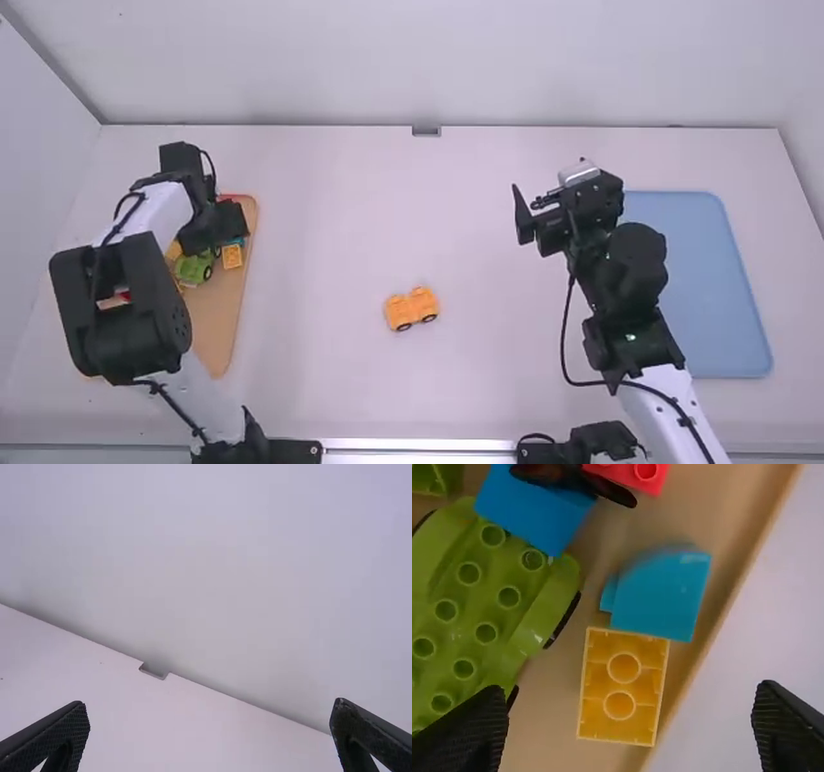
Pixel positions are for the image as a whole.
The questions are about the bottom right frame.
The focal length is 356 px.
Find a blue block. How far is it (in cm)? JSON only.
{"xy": [534, 508], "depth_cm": 11.5}
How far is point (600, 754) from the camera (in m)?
0.171
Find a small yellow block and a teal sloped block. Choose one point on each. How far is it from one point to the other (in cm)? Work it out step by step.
Small yellow block: at (622, 687), depth ≈ 14.1 cm
Teal sloped block: at (659, 595), depth ≈ 12.2 cm
Gap across the image ≈ 4.0 cm
Depth gap = 14.1 − 12.2 = 1.9 cm
Straight-line distance = √(gap across the image² + depth gap²) = √(4.0² + 1.9²) = 4.4 cm
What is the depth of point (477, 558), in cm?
12.4
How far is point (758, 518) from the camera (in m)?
0.147
